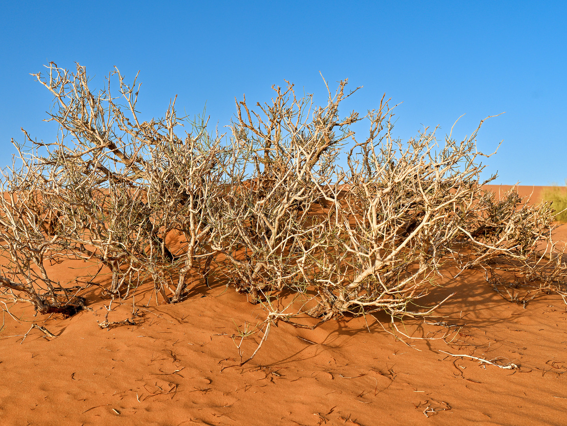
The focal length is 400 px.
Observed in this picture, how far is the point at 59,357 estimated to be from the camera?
12.2ft

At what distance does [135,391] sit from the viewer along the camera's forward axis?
316 centimetres

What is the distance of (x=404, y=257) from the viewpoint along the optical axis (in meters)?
3.69

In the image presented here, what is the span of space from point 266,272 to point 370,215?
191cm

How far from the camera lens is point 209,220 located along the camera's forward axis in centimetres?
457

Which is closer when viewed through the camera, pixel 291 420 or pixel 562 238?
pixel 291 420

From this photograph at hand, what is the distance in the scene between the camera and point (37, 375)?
132 inches

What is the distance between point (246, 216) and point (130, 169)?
1853 millimetres

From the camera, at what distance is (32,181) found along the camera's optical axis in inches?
189

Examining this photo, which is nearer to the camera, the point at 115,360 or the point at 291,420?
the point at 291,420

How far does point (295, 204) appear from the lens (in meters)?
5.10

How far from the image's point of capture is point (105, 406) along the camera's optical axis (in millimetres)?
2950

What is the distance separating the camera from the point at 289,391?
3.30m

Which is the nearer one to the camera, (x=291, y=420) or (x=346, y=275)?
(x=291, y=420)

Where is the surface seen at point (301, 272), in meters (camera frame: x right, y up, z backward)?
(0.17, -0.57, -3.93)

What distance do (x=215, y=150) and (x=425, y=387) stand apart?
3.06 metres

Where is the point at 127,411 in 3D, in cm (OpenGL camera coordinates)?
(-115, -146, -289)

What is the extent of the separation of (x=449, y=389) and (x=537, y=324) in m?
2.65

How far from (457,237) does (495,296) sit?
1.02 m

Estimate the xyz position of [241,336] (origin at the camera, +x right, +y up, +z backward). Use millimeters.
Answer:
(-451, -1300, -4227)

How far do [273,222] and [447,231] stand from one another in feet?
6.17

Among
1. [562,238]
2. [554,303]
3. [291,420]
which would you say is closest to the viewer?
[291,420]

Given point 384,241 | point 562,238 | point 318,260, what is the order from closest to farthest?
point 384,241, point 318,260, point 562,238
